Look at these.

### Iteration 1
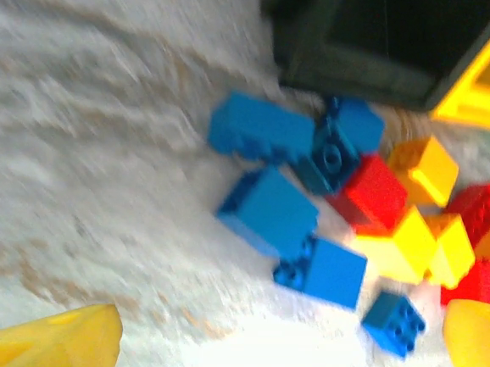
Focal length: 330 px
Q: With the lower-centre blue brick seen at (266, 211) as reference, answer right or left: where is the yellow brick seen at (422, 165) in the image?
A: right
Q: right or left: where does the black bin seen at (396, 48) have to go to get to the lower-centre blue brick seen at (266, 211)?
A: left

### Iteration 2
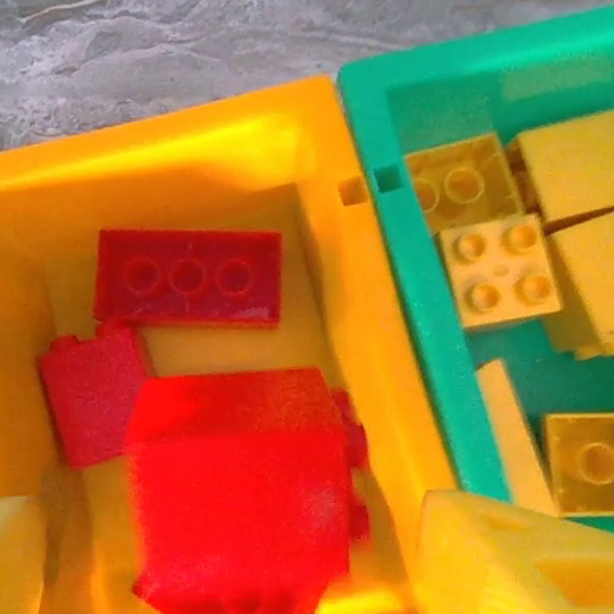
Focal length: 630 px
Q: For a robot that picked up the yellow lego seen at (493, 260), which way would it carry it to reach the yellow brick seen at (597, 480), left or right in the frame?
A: right
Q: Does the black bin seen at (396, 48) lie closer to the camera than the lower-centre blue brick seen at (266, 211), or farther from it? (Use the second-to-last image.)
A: farther
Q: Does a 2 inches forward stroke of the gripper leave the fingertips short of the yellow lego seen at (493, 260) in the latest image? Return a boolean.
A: true
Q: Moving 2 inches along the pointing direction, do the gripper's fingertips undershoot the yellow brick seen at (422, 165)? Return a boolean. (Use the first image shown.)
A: true
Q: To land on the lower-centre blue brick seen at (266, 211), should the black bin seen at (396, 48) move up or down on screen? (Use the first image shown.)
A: down
